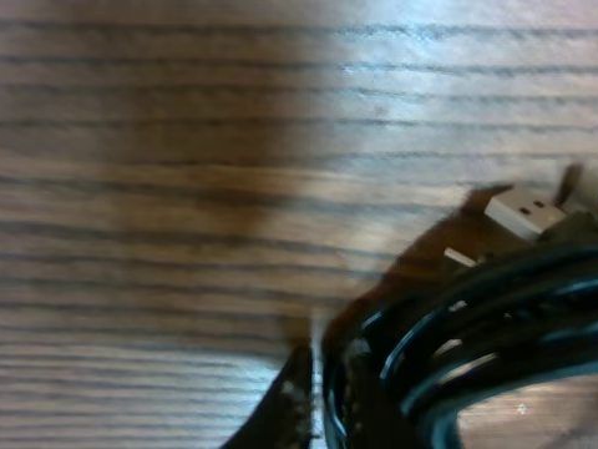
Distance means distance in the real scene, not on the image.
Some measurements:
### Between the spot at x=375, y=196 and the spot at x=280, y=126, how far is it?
0.024 metres

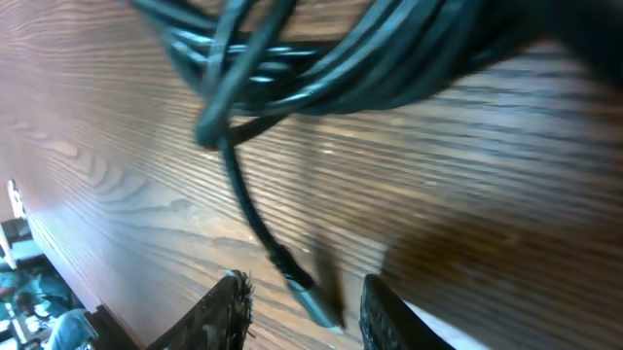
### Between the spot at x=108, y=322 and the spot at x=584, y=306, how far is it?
0.426 metres

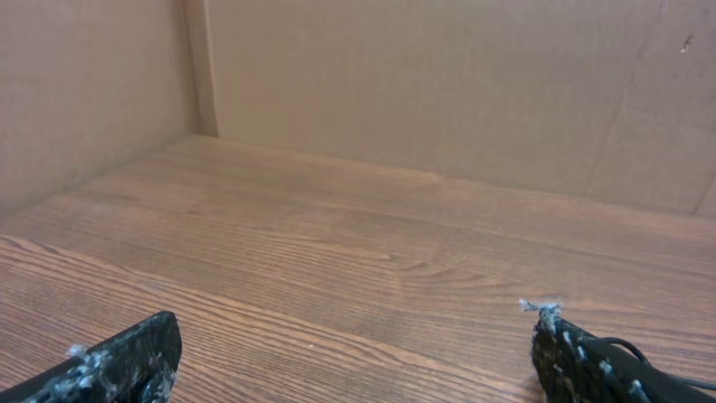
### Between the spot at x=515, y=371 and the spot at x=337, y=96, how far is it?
0.476 metres

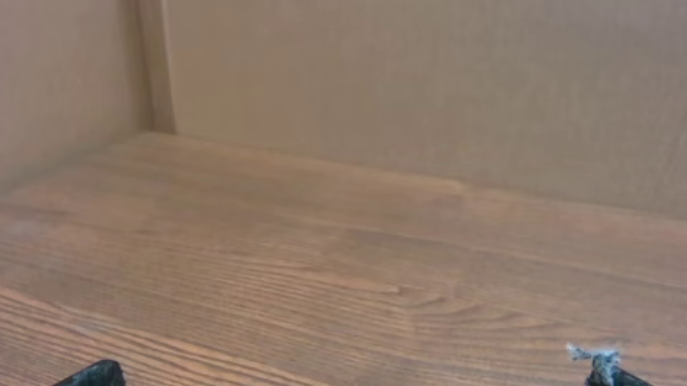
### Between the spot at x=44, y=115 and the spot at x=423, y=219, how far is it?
0.492 metres

